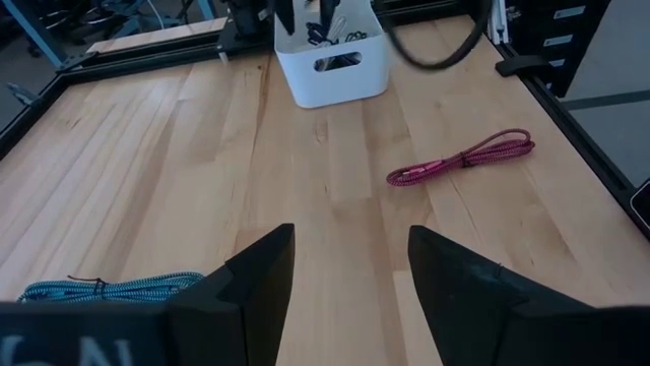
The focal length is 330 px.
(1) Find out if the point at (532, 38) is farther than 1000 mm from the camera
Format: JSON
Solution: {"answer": false}
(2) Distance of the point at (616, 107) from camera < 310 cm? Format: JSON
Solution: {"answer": true}
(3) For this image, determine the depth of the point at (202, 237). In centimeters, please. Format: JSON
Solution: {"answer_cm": 32.0}
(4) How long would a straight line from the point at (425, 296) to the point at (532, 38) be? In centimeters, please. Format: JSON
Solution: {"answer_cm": 63.7}
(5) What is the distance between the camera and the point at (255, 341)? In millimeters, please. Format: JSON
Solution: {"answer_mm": 65}
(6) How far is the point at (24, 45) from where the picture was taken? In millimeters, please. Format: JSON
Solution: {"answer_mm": 3569}
